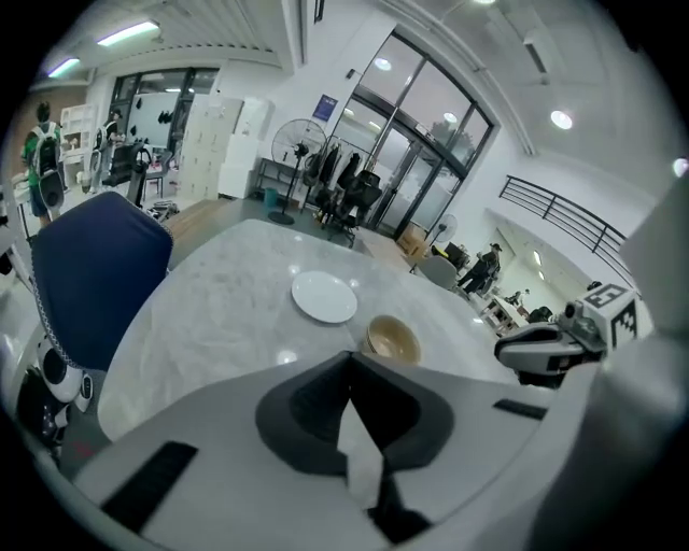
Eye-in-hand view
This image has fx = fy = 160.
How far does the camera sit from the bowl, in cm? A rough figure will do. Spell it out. thirty-three centimetres
